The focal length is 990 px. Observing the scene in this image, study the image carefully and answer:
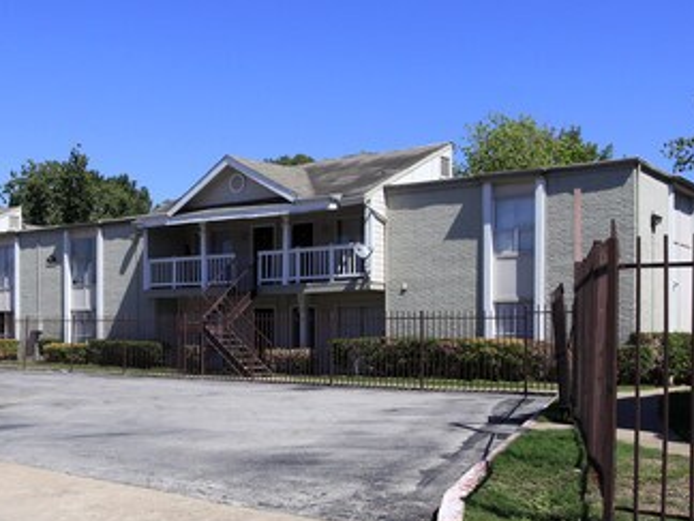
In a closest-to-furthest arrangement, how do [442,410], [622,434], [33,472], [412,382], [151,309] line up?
[33,472] → [622,434] → [442,410] → [412,382] → [151,309]

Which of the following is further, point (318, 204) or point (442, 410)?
point (318, 204)

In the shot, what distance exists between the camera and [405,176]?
32.7m

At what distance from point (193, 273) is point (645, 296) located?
52.3 ft

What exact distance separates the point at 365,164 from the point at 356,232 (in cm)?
311

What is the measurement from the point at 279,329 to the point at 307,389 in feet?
37.3

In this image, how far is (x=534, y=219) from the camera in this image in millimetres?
28889

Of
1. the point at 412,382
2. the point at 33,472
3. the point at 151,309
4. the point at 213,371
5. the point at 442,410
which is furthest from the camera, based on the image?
the point at 151,309

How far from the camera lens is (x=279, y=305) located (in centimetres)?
3509

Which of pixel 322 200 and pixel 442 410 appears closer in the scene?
pixel 442 410

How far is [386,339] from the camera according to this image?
96.4 ft

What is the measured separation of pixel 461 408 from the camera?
681 inches

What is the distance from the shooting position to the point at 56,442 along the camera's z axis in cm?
1278

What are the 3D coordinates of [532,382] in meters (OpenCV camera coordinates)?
(4.58, 3.06, 25.46)

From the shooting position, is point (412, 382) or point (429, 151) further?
point (429, 151)

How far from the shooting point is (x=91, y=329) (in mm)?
40293

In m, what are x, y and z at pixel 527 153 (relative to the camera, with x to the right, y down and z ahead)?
(9.87, -5.89, 56.35)

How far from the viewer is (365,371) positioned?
29358mm

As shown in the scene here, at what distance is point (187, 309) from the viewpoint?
37308 millimetres

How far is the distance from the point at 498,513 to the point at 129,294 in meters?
32.5

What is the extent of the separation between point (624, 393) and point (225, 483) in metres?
13.2

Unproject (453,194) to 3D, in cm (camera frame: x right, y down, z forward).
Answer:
(315, -200, 3057)

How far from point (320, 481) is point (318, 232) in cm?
2499
